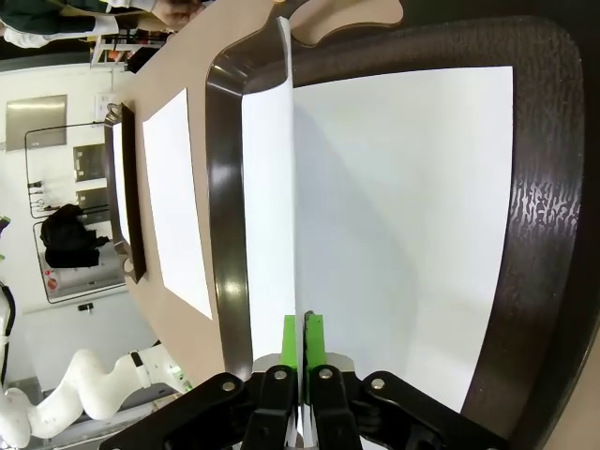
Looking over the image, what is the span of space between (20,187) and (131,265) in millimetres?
4011

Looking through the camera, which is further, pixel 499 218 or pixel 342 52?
pixel 342 52

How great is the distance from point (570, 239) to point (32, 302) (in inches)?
201.31

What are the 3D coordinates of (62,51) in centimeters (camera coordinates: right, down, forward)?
(-312.3, -240.6, 309.2)

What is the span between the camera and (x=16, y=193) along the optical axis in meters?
3.135

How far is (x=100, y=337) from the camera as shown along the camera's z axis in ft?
13.543

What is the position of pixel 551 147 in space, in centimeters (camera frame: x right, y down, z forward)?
(9.9, -3.5, 10.5)

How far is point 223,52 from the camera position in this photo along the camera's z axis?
0.770 ft

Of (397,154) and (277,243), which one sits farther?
(277,243)

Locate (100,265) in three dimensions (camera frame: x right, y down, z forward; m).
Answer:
(-2.819, 0.418, 4.131)

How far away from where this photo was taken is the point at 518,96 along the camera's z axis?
11.0 centimetres

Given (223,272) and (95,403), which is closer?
(223,272)

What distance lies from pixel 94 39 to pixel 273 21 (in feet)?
11.327

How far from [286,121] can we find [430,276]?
0.140m

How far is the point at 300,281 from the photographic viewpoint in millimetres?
245

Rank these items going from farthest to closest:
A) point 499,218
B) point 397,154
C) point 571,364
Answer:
1. point 397,154
2. point 499,218
3. point 571,364

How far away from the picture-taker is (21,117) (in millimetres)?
2982

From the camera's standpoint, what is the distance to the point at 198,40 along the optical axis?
33.1 centimetres

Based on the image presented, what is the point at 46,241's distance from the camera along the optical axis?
3299 mm

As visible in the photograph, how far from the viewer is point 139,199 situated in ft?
2.069

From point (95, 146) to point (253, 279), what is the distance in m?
4.523

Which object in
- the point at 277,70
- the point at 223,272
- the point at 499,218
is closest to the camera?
the point at 499,218

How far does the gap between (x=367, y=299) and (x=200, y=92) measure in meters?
0.288
